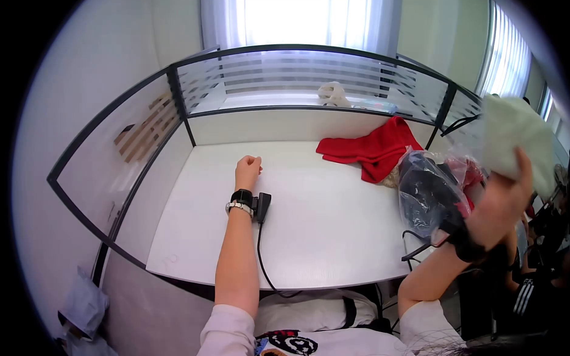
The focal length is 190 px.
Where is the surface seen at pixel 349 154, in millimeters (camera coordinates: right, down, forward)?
(207, -78, 581)

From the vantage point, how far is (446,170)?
0.385 metres

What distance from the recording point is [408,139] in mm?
532

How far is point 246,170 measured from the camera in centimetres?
47.6

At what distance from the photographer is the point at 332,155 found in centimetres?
60.1

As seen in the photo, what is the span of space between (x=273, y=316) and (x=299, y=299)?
0.080 m

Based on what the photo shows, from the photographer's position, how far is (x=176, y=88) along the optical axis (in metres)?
0.508

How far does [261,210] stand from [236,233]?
0.088 metres

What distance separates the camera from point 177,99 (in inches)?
20.90

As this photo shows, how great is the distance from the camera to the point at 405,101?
2.584ft

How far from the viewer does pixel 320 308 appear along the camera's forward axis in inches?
13.40

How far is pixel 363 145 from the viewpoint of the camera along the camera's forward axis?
0.582 m

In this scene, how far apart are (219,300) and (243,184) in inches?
10.57

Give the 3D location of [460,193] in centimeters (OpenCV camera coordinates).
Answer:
(46.4, 3.1, 33.2)

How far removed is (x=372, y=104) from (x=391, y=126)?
10.86 inches

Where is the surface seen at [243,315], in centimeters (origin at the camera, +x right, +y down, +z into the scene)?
(-7.0, 21.4, 23.0)
